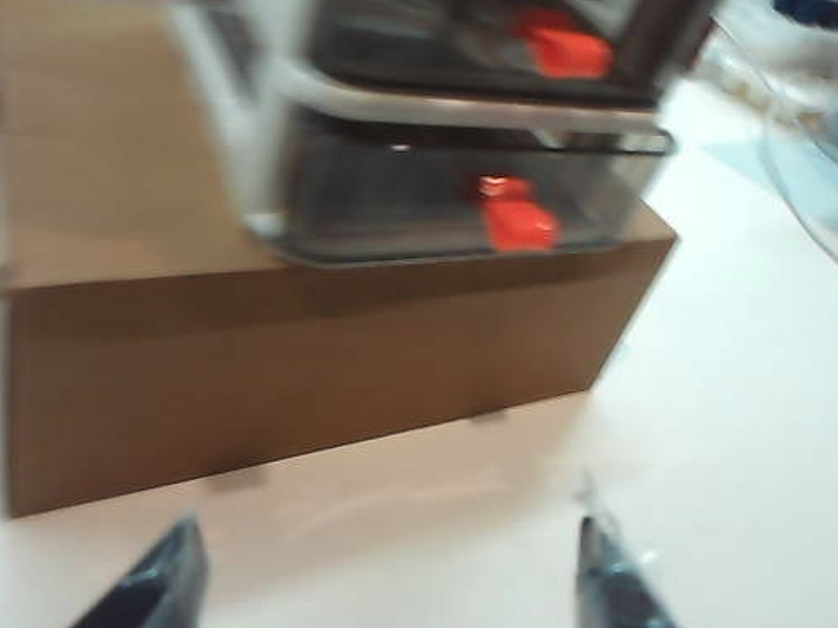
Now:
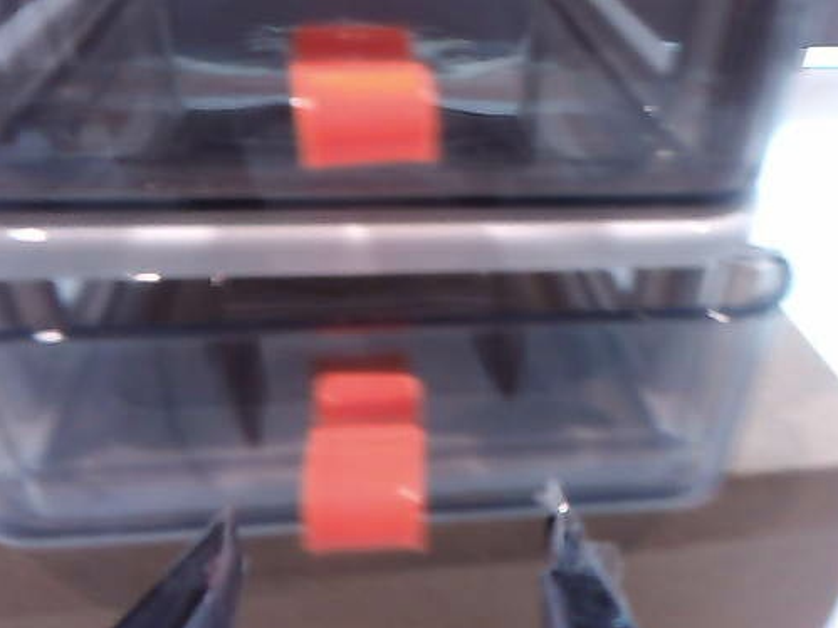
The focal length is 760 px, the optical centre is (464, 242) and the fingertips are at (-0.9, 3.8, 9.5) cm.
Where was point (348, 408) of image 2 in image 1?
[500, 193]
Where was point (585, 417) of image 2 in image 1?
[558, 214]
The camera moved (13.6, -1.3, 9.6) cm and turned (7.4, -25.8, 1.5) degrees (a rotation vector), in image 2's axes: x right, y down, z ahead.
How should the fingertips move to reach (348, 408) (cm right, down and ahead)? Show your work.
Same point in image 1: (500, 193)
Lens distortion: small
With the camera's turn undone = (500, 193) rotated by (-7.4, 25.8, -1.5) degrees = (877, 287)
Shift in x = 877 - 348 = 529 px
Pixels from centre = 877 - 464 = 413 px
Depth = (focal length * move right - pixels from centre * move ahead) / shift = (760 * 13.6 - 413 * 9.6) / 529 = (10336 - 3964.8) / 529 = 6371.2 / 529 = 12.0 cm
Right of the camera = (x - centre x) * depth / focal length = (348 - 464) * 12.0 / 760 = -1.8 cm
Down from the camera = (y - centre y) * depth / focal length = (408 - 242) * 12.0 / 760 = 2.6 cm
Offset = (right, down, depth) - fingertips = (-1.8, 2.6, 12.0) - (-0.9, 3.8, 9.5) = (-0.9, -1.2, 2.5) cm
Would closing now pinch that exact spot? no
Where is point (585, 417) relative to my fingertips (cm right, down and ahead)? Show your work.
Same point in image 1: (558, 214)
Lens distortion: small
With the camera's turn undone = (558, 214) rotated by (-7.4, 25.8, -1.5) degrees = (957, 310)
Shift in x = 957 - 585 = 372 px
Pixels from centre = 957 - 464 = 493 px
Depth = (focal length * move right - pixels from centre * move ahead) / shift = (760 * 13.6 - 493 * 9.6) / 372 = (10336 - 4732.8) / 372 = 5603.2 / 372 = 15.1 cm
Right of the camera = (x - centre x) * depth / focal length = (585 - 464) * 15.1 / 760 = 2.4 cm
Down from the camera = (y - centre y) * depth / focal length = (417 - 242) * 15.1 / 760 = 3.5 cm
Offset = (right, down, depth) - fingertips = (2.4, 3.5, 15.1) - (-0.9, 3.8, 9.5) = (3.3, -0.3, 5.6) cm
Would closing now pinch that exact spot? no
